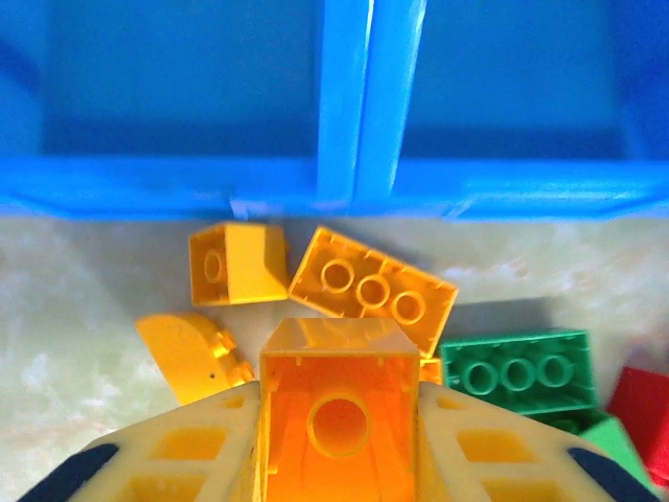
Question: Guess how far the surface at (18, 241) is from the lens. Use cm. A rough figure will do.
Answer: 18 cm

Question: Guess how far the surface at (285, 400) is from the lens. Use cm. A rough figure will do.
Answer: 8 cm

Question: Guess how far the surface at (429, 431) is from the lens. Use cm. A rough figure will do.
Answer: 7 cm

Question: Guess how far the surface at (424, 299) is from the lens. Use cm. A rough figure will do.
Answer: 17 cm

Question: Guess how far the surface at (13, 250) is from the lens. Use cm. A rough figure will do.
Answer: 18 cm

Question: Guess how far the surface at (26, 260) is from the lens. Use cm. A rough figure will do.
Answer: 18 cm

